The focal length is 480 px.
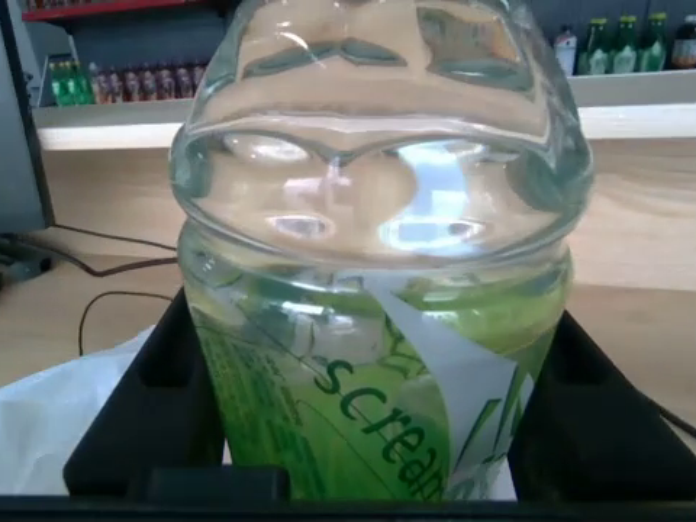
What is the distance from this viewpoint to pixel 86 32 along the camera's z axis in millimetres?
1755

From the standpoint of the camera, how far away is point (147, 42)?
1.709 metres

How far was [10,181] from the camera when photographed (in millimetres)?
362

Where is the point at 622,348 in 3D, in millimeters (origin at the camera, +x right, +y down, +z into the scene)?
(224, 72, 398)

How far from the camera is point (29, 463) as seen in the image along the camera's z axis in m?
0.162

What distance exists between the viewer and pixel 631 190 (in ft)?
1.346

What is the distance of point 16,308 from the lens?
0.472 m

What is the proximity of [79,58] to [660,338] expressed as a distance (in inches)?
83.29

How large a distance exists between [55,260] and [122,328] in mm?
187

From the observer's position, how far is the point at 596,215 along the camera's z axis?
16.87 inches

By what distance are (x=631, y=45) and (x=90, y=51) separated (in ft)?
6.294

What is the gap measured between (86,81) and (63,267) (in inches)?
61.93

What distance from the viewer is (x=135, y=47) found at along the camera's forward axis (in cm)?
172.7

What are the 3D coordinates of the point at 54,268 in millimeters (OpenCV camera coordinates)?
(-347, 10, 539)

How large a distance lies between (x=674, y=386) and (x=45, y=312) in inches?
22.61

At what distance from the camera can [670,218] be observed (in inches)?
16.34

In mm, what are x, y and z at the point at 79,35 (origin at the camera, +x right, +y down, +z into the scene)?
(-1043, -876, 1769)

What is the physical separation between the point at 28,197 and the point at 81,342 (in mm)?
139
